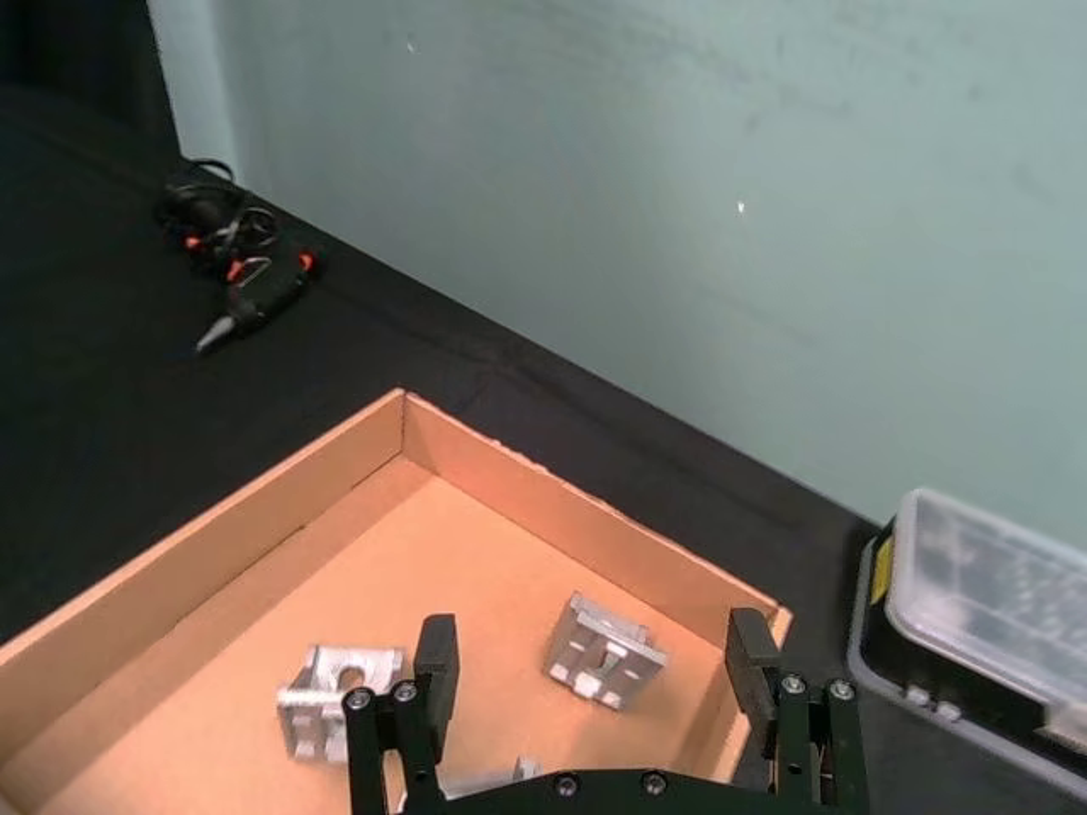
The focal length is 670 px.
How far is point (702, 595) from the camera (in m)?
0.280
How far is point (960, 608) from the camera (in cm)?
26.3
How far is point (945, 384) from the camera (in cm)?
56.7
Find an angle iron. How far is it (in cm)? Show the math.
Location: (602, 651)
Edges: (552, 631), (651, 681)
Span in pixels = √((651 - 552)² + (681 - 631)²) = 111 px
Real span ≈ 4.0 cm
Depth = focal length · real span / span in pixels = 670 · 4.0 / 111 = 24.1 cm
